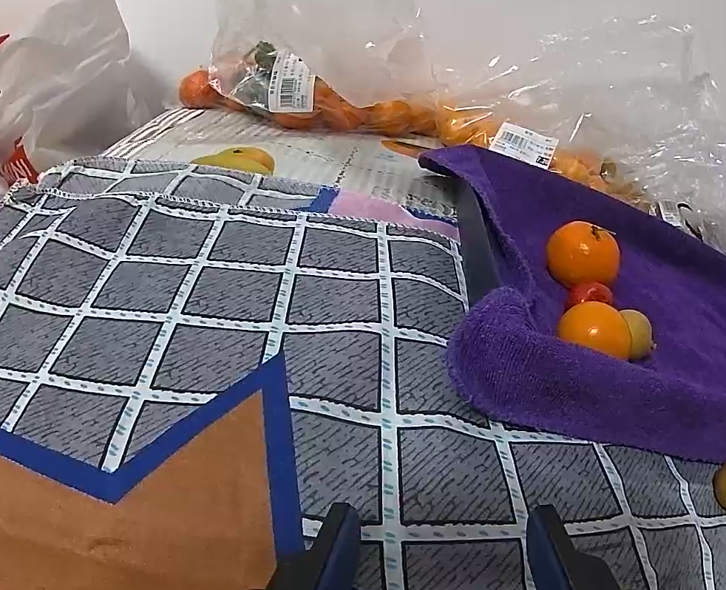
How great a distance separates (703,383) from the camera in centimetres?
19.9

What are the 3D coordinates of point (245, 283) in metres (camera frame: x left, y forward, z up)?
(0.049, 0.188, 0.006)

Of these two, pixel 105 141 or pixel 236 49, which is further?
pixel 105 141

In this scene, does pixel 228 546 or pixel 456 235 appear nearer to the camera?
pixel 228 546

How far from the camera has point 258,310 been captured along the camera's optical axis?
176mm

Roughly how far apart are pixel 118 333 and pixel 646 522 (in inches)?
8.16

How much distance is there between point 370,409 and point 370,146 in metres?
0.256

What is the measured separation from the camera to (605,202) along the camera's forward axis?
0.305m

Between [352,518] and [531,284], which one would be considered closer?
[352,518]

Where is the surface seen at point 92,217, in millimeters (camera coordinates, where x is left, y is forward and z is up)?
(138, 201, 47)

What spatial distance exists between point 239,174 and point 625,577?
27.4 centimetres

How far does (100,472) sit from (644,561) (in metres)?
0.175

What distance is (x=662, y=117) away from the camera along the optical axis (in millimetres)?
368

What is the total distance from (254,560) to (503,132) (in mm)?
392

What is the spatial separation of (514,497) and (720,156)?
42.0cm

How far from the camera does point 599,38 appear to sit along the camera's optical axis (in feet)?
1.099

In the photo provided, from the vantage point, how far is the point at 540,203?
0.297 m

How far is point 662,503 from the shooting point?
0.132 metres

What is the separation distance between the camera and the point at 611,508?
0.127 metres

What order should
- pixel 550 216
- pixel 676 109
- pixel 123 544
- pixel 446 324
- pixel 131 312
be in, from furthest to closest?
pixel 676 109, pixel 550 216, pixel 446 324, pixel 131 312, pixel 123 544

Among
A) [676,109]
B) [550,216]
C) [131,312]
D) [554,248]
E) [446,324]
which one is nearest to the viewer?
[131,312]

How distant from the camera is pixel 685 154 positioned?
35.5cm

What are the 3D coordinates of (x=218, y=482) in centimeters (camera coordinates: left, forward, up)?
(4.1, 11.3, -4.9)
